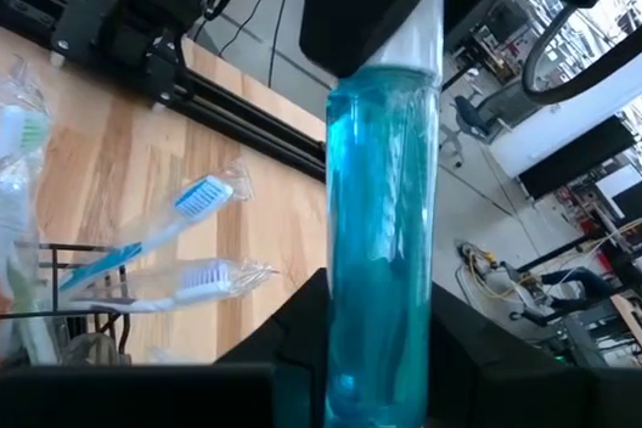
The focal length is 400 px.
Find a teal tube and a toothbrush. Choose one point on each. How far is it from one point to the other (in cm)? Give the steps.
Teal tube: pixel (382, 105), depth ≈ 7.0 cm
Toothbrush: pixel (203, 198), depth ≈ 20.4 cm
Gap in the image plane ≈ 7.5 cm
Depth gap = 20.4 − 7.0 = 13.4 cm
Distance = √(gap in the image plane² + depth gap²) = √(7.5² + 13.4²) = 15.4 cm
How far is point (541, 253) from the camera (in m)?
4.439
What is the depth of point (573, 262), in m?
3.360
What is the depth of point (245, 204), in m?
0.499
